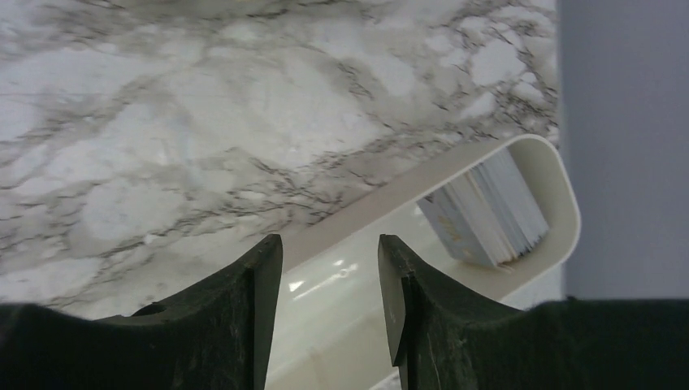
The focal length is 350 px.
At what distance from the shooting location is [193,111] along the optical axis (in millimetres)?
257

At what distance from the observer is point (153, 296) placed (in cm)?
26.0

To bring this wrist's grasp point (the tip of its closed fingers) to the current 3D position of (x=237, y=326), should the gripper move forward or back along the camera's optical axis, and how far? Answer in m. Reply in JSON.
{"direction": "back", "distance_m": 0.063}

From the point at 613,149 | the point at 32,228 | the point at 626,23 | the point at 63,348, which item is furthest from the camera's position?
the point at 613,149

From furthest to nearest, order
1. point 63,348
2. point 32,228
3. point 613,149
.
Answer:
point 613,149, point 32,228, point 63,348

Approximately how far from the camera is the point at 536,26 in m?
0.33

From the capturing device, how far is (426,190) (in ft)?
0.76

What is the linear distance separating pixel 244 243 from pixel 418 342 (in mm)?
219

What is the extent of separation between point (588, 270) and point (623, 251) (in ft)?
0.15

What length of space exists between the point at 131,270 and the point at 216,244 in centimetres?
6.2

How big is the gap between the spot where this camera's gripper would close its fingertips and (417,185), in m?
0.12

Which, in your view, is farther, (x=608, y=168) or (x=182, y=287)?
(x=608, y=168)

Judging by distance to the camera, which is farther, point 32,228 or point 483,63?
point 483,63

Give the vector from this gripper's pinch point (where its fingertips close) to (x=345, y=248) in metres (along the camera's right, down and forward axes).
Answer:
(0.006, 0.024, 0.148)

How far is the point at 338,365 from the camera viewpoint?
0.941 ft

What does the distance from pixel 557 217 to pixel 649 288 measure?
145 mm

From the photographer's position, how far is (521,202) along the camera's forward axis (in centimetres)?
27.0

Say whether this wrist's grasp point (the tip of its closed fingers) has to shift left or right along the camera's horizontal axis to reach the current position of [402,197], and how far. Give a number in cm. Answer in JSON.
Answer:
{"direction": "right", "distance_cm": 4.6}

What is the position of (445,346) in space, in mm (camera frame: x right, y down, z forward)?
(16, 24, 57)

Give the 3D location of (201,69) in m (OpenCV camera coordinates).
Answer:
(-0.106, -0.094, 0.256)

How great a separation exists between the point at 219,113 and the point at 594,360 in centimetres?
27.0

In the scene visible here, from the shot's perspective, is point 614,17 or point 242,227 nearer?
point 242,227

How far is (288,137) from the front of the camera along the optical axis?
27.6cm

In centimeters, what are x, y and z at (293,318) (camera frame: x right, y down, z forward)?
(-4.4, 10.0, 29.0)

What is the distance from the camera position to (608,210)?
356mm

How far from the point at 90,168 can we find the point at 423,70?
267 millimetres

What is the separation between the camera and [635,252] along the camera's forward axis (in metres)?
0.34
